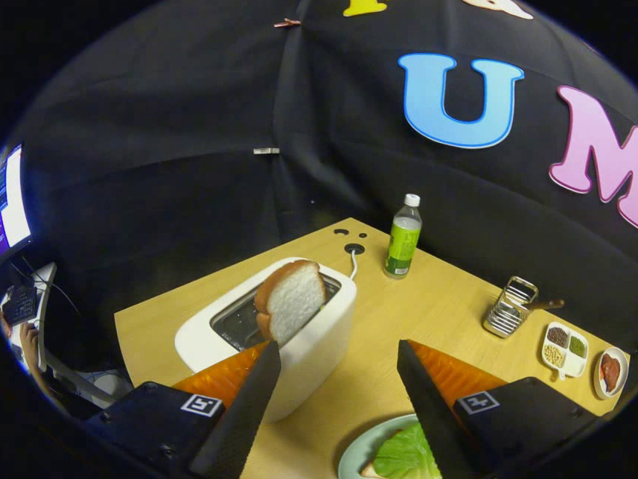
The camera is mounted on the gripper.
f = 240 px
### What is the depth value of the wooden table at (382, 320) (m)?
0.436 meters.

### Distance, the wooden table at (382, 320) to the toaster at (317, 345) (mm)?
257 millimeters

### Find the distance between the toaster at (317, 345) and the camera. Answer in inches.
The toaster at (317, 345) sits about 8.6 inches away.

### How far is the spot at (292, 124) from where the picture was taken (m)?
0.817 meters, roughly.

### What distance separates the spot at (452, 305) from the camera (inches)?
Its depth is about 18.1 inches.

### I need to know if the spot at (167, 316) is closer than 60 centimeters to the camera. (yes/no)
yes

